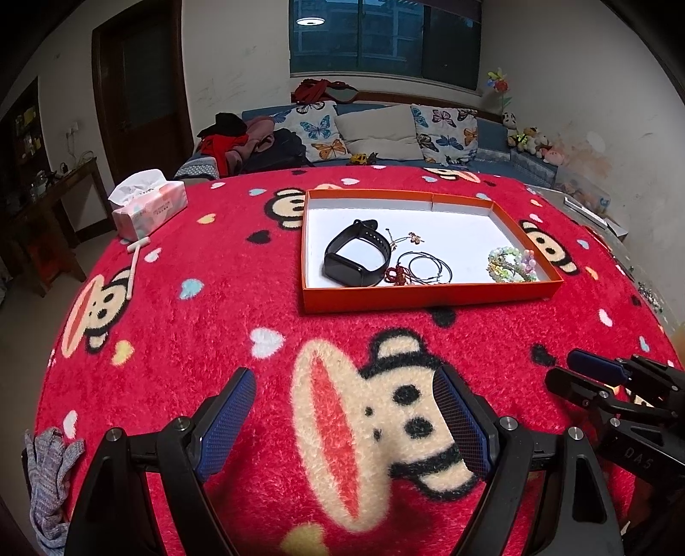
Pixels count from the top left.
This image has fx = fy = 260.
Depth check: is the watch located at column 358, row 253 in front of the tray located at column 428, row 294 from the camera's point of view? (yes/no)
no
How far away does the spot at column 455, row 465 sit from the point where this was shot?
Roughly 5.5 inches from the viewpoint.
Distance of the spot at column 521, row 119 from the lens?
64.0 inches, roughly.
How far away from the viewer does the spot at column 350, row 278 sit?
Around 9.7 inches.
